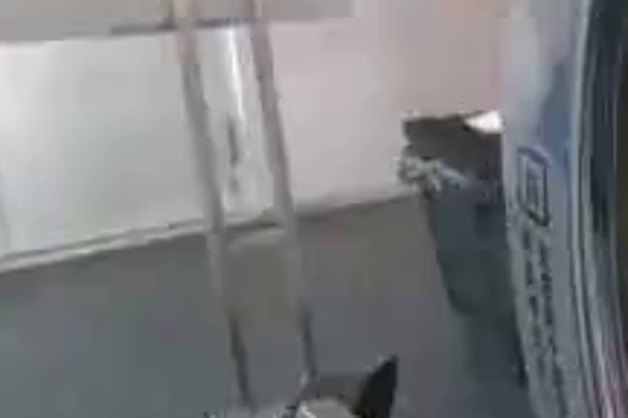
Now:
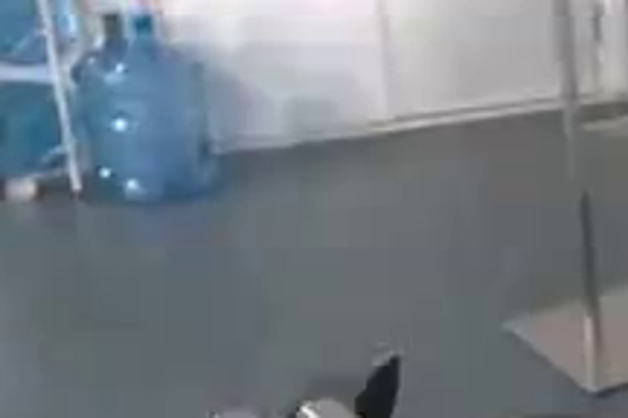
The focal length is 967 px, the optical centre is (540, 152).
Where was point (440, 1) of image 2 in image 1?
[54, 124]
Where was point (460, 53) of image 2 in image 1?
[80, 178]
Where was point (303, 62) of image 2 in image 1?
out of view
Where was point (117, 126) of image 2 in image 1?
out of view
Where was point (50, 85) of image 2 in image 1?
out of view
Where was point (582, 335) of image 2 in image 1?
out of view
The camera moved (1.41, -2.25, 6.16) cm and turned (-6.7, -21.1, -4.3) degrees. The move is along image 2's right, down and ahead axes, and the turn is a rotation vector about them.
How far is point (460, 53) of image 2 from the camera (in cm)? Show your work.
In image 1: (80, 178)
Lens distortion: small
Corrected for the turn = (80, 178) rotated by (6.7, 21.1, 4.3) degrees = (469, 48)
Disparity in x = 469 - 460 = 9 px, too small to triangulate
Depth ~ 305.4 cm
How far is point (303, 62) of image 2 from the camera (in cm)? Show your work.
In image 1: out of view, so can't triangulate
Depth ~ 298.1 cm
